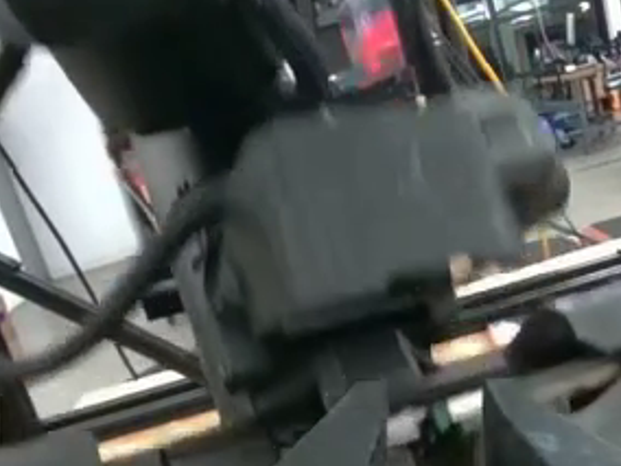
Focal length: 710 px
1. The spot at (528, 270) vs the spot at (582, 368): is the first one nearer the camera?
No.
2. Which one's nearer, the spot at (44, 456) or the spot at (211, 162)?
Of the spot at (44, 456) and the spot at (211, 162), the one in front from the camera's view is the spot at (44, 456).
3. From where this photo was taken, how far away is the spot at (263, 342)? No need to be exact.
The range from the camera to the spot at (263, 342) is 17 centimeters.
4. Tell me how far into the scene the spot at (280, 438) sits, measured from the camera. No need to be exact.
The camera is separated from the spot at (280, 438) by 17 centimeters.
